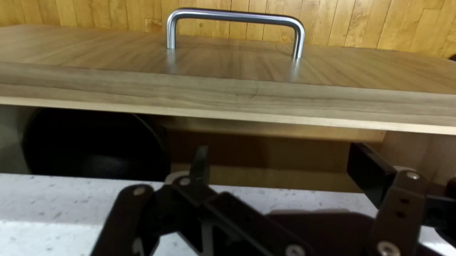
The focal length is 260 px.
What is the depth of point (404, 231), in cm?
7.6
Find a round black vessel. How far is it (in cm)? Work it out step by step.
Pixel: (96, 145)
Opposite edges: (22, 140), (167, 148)
Size in pixels = √((167 - 22)² + (148 - 140)²) = 145 px
Actual size ≈ 11.8 cm
Depth = focal length × actual size / size in pixels = 260 × 11.8 / 145 = 21.2 cm
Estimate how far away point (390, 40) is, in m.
0.906
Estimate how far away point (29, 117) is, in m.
0.213
